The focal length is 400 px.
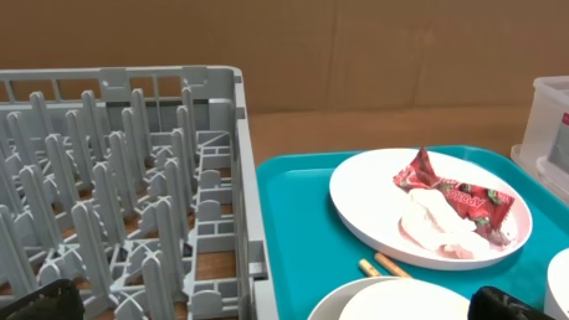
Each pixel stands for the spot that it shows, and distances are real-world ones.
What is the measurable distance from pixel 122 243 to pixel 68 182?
8.3cm

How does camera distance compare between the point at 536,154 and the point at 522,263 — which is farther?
the point at 536,154

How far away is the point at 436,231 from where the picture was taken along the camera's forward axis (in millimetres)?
345

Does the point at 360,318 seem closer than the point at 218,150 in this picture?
Yes

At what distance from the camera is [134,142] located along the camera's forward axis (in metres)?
0.426

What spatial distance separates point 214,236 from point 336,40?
35.8 centimetres

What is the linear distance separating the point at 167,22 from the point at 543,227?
497 mm

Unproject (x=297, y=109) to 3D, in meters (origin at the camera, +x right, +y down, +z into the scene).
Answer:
(0.020, -0.078, 0.626)

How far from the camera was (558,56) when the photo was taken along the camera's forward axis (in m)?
0.648

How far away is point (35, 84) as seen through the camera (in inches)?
19.98

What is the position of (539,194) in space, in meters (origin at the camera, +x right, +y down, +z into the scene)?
(0.266, 0.036, 0.423)

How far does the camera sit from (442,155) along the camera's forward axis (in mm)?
457

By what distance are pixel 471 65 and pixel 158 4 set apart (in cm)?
47.2

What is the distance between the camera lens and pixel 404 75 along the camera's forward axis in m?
0.622

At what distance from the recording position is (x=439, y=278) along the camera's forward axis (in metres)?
0.327

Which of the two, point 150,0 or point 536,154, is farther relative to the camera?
point 150,0

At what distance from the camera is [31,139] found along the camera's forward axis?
1.466 feet

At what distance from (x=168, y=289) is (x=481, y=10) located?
1.918ft

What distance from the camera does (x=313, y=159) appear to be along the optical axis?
46.8 cm

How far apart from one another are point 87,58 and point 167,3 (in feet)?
0.444

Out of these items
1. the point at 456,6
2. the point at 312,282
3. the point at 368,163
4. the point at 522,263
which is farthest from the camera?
the point at 456,6

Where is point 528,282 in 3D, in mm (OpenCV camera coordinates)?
(197, 99, 328)

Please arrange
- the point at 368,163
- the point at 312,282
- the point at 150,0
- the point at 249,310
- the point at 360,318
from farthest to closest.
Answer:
the point at 150,0, the point at 368,163, the point at 312,282, the point at 249,310, the point at 360,318
